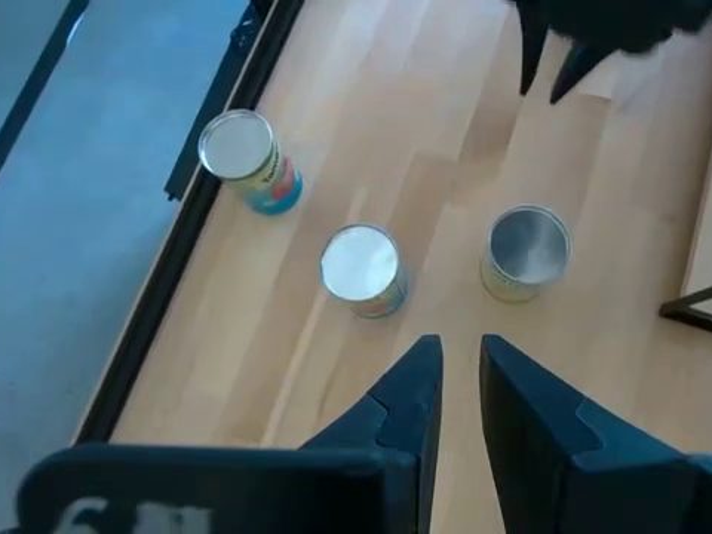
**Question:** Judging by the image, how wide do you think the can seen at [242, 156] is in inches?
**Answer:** Just about 2.4 inches.

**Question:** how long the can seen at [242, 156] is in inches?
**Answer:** close to 4.5 inches

